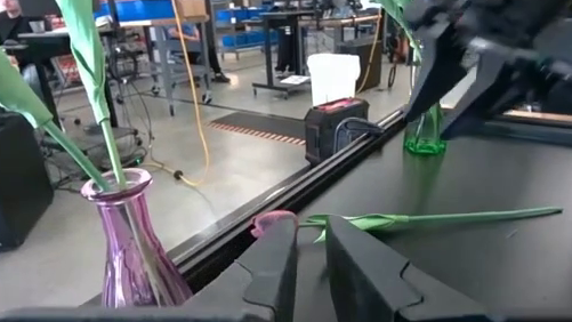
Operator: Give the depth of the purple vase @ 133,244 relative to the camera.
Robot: Approx. 19cm.
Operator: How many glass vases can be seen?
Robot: Two vases
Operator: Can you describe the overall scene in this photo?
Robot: A gripper reaches toward an artificial pink flower lying on a dark surface, with a purple glass vase on the left and a green one farther back. Another dark gripper, out of focus, is at the upper right. Behind them is a workshop-like room with desks, cables and blue bins.
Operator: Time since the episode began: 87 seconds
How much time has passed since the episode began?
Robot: 87 seconds have passed since the episode began.
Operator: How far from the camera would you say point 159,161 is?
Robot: Approx. 277cm.
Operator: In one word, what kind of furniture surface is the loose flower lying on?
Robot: Table
